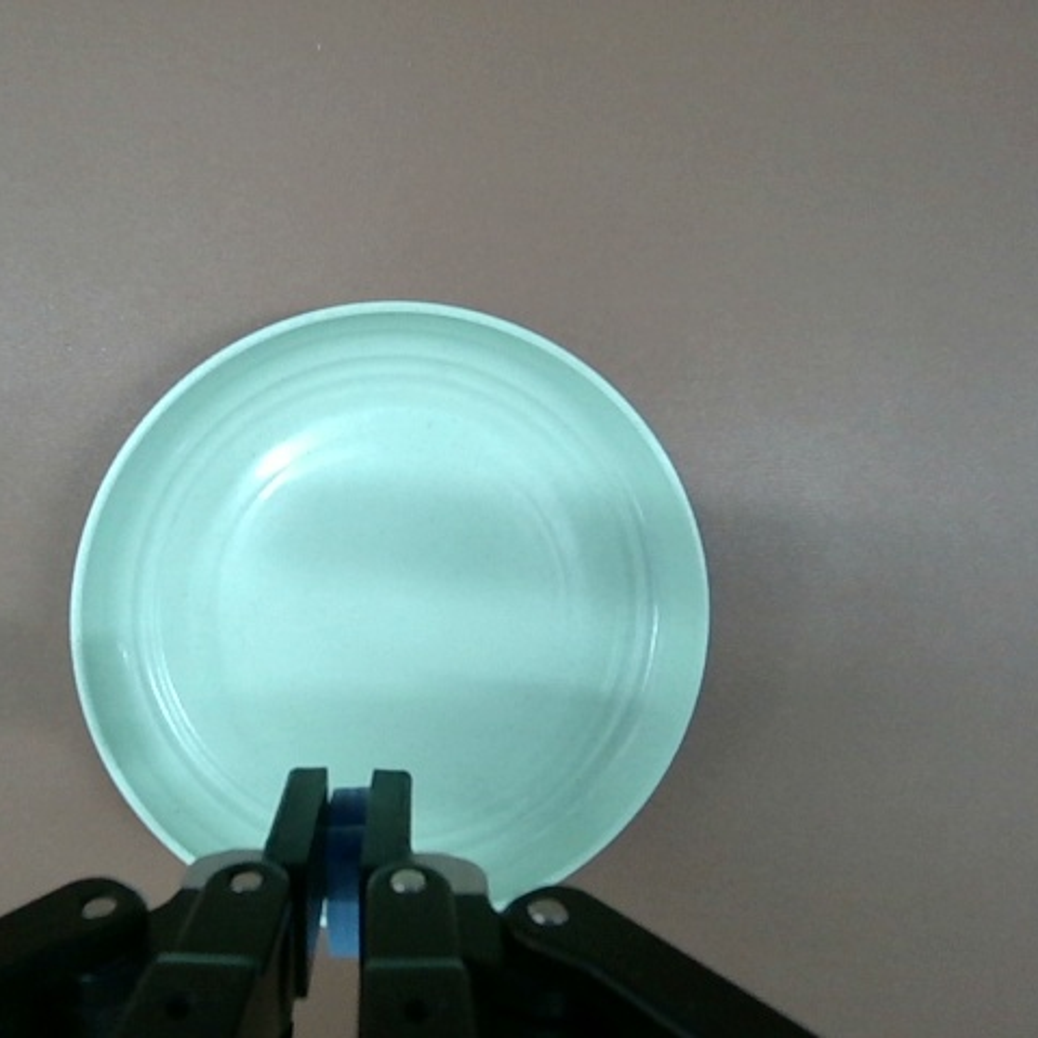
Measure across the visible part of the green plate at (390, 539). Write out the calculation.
Actual size: about 19.7 cm
Edges: (79, 552), (706, 634)
Size in the image = sqrt((706 - 79)^2 + (634 - 552)^2) = 632 px
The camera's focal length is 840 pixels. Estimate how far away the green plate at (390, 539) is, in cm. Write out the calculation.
Depth = focal length * actual size / size in the image = 840 * 19.7 / 632 = 26.2 cm
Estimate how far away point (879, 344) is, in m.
0.29
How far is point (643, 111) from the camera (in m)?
0.28
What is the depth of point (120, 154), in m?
0.27
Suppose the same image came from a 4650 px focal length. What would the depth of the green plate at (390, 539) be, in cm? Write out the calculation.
Depth = focal length * actual size / size in the image = 4650 * 19.7 / 632 = 144.9 cm
